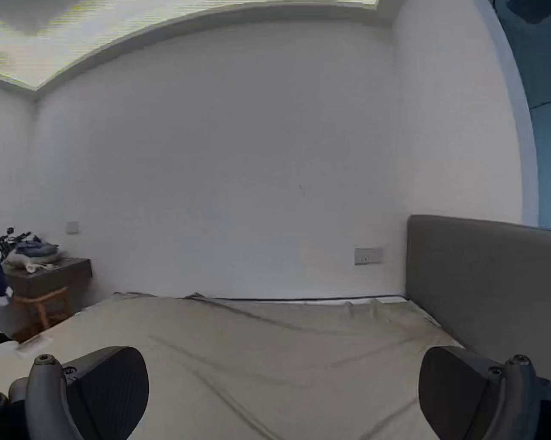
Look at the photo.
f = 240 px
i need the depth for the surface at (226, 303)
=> Roughly 1368 mm.
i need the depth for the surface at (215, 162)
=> Roughly 1407 mm.
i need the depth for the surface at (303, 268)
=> Roughly 1405 mm.
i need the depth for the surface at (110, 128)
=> Roughly 1452 mm.
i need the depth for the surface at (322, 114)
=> Roughly 1339 mm.
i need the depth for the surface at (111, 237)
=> Roughly 1500 mm.
